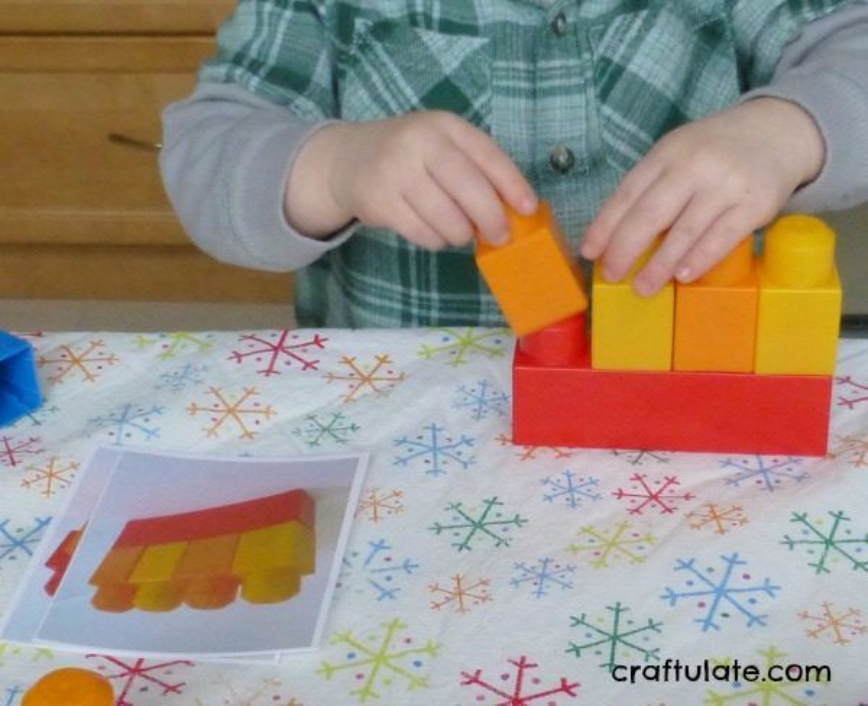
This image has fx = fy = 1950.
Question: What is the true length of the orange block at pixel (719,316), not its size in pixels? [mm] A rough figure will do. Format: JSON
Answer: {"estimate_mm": 55}

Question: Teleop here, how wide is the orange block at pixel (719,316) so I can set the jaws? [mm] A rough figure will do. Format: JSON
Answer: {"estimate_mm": 33}

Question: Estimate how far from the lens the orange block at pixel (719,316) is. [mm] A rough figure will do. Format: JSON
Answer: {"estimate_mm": 756}

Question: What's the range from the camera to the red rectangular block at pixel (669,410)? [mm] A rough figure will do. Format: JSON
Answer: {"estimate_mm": 773}

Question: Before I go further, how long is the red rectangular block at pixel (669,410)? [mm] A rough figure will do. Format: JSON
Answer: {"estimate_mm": 125}

